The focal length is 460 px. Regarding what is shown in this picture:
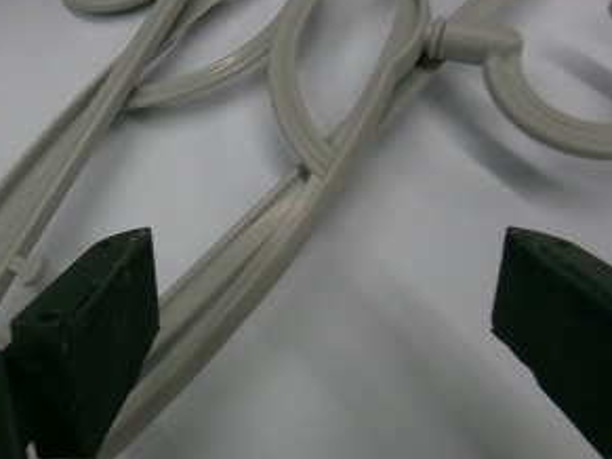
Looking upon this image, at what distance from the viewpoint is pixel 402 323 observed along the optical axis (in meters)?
0.14

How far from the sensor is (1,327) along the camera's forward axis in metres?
0.14

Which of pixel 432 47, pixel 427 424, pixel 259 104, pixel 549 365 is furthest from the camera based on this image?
pixel 259 104

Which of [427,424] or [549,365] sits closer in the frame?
[549,365]

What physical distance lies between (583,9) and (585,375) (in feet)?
0.55

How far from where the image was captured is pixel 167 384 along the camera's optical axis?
0.11m

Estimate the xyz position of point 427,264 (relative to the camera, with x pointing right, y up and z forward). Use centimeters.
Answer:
(3.8, -1.1, 14.3)

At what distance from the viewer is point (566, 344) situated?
0.250 feet

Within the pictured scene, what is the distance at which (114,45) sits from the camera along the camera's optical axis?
7.62 inches

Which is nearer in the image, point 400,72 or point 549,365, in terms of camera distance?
point 549,365

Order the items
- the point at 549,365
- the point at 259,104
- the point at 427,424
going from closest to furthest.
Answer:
the point at 549,365
the point at 427,424
the point at 259,104

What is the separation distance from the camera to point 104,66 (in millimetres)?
189

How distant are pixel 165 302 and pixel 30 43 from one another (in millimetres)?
151

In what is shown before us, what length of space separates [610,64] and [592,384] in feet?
0.48

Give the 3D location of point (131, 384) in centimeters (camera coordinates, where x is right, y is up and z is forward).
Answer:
(-3.2, -2.8, 8.2)

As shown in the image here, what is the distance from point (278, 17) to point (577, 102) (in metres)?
0.11

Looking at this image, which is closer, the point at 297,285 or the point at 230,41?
the point at 297,285

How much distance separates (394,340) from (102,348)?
3.41 inches

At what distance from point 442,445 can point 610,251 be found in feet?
0.25

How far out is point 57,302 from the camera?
6.7cm

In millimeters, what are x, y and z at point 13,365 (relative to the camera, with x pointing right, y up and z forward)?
(-41, -19, 62)

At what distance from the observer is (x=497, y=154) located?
0.16 m

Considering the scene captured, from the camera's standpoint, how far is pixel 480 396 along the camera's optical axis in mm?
127
